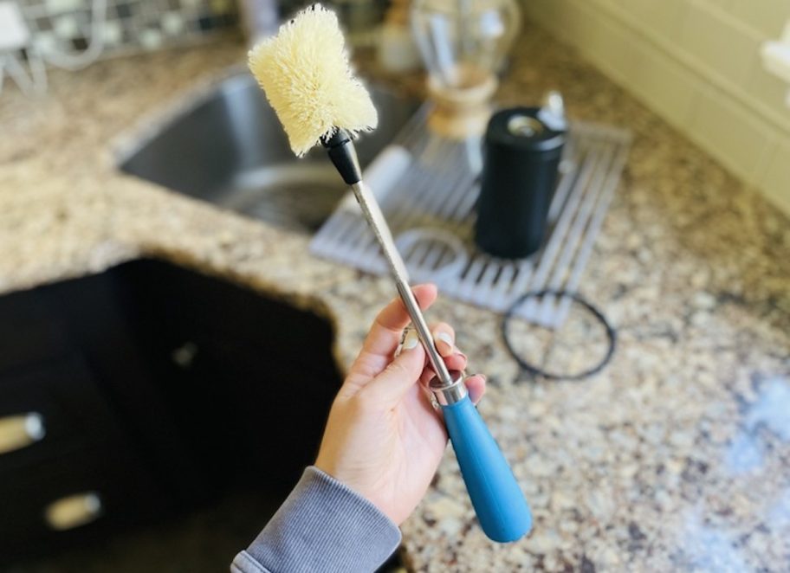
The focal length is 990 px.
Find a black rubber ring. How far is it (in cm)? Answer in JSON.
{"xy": [541, 371], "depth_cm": 95.3}
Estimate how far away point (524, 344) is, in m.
0.977
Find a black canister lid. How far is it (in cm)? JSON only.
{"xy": [522, 131], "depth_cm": 97.5}
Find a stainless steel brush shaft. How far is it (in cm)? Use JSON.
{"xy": [401, 278], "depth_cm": 76.4}
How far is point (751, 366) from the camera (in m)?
0.952
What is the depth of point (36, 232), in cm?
112.5
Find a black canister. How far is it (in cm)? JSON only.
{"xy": [516, 182], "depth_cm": 97.8}
